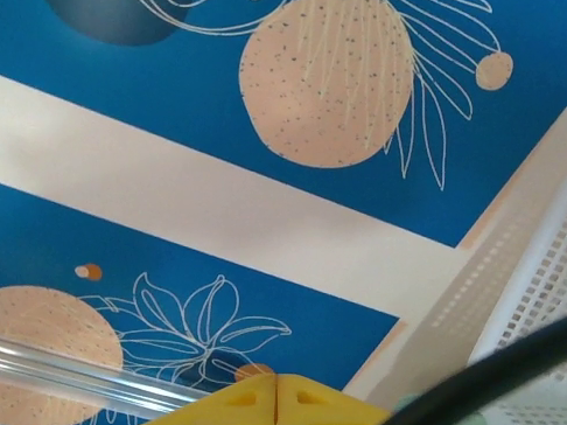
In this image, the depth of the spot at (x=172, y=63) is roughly forty-three centimetres.
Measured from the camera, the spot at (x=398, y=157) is forty-nine centimetres away.
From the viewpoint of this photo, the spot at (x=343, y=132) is forty-seven centimetres away.
